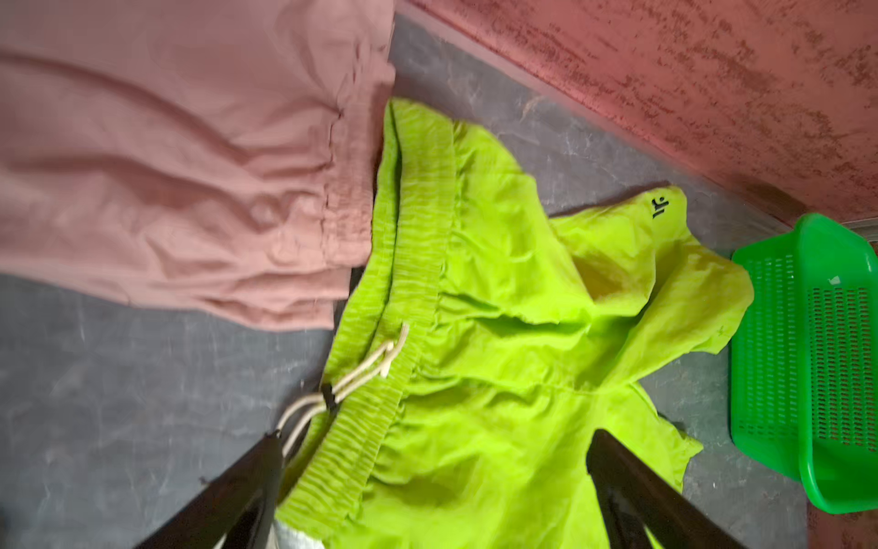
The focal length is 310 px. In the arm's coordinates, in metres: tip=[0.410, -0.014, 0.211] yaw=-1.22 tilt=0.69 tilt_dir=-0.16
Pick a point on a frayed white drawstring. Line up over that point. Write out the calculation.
Frayed white drawstring: pixel (364, 372)
Spot straight below the gripper: (351, 361)
Gap right in the image ~ 0.010 m
Gap up in the image ~ -0.009 m
Image right, in the arm's axes = (cos(yaw), sin(yaw)) = (cos(-1.22), sin(-1.22)) = (0.344, -0.939)
Image up, in the arm's axes = (-sin(yaw), cos(yaw)) = (0.939, 0.344)
Move = gap right * image right + gap up * image up = 0.010 * (0.344, -0.939) + (-0.009) * (0.939, 0.344) = (-0.005, -0.012) m
New position = tip + move = (0.410, -0.014) + (-0.005, -0.012) = (0.405, -0.026) m
Length of the move = sqrt((-0.005)**2 + (-0.012)**2) = 0.013 m
Lined up before moving (within 0.02 m)? 0.013 < 0.02, so yes
